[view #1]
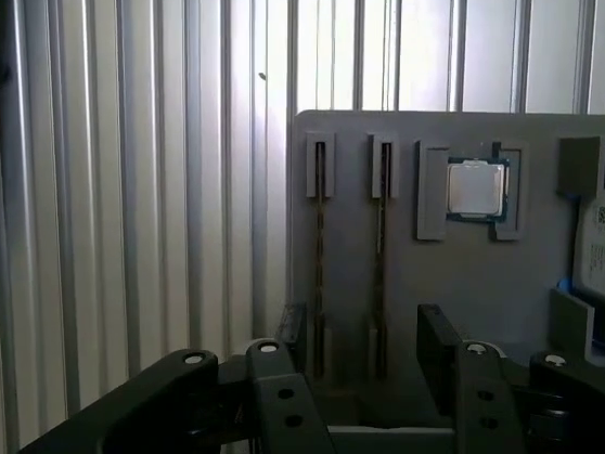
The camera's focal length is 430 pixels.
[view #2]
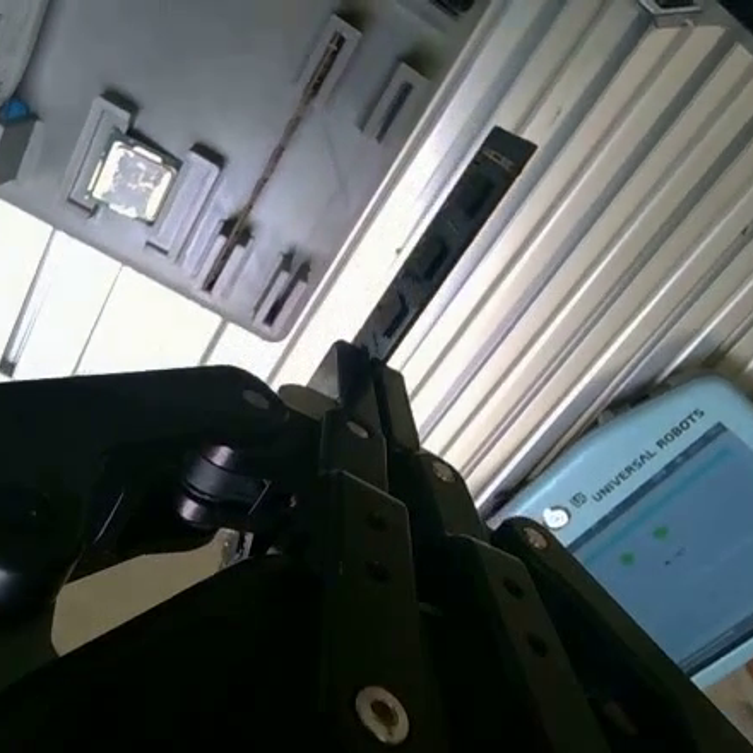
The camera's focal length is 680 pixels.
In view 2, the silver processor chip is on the left.
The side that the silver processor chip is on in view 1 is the right.
